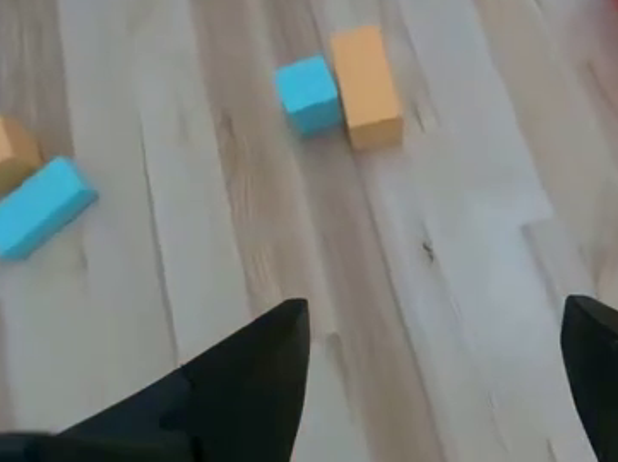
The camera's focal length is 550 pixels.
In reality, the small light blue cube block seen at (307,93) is 3.1 centimeters wide.
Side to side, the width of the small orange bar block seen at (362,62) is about 2.9 centimeters.
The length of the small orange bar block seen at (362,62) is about 6.7 centimeters.
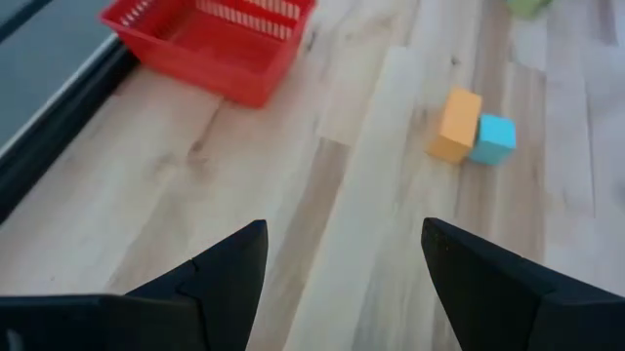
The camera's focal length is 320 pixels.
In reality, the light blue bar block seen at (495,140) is 3.2 centimeters wide.
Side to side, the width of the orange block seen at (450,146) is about 3.2 centimeters.
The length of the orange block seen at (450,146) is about 6.7 centimeters.
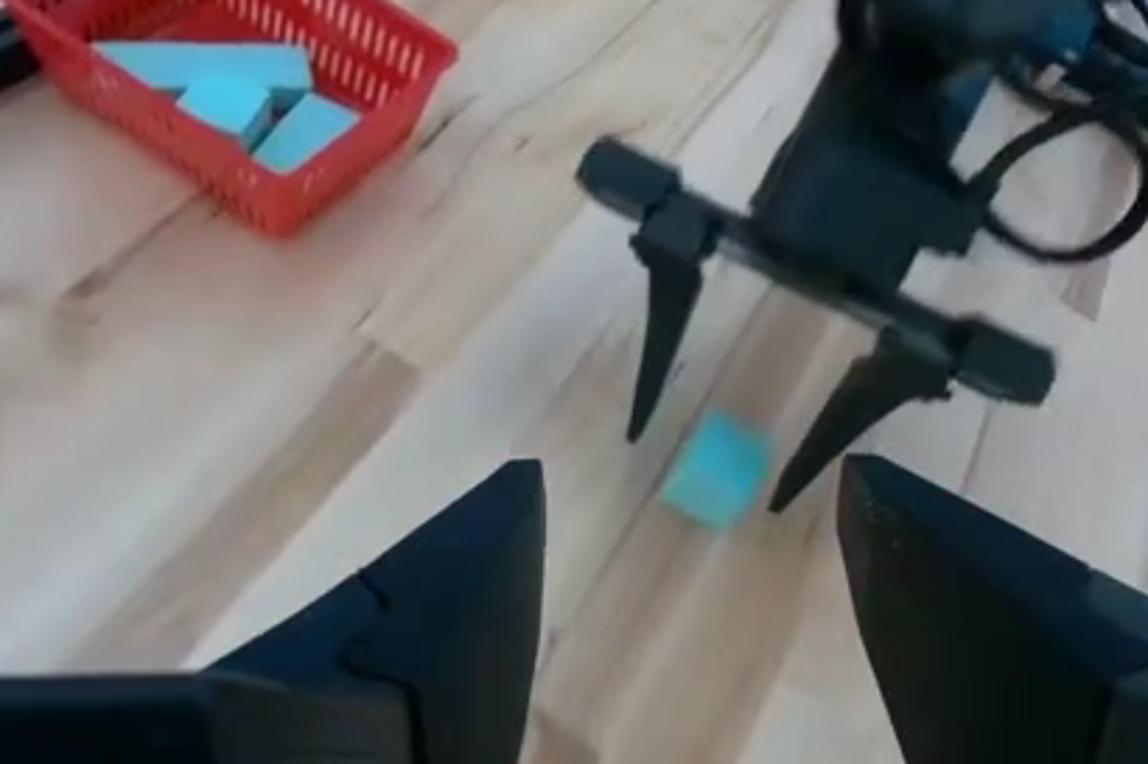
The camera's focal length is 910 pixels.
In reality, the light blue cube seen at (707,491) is 3.3 centimeters wide.
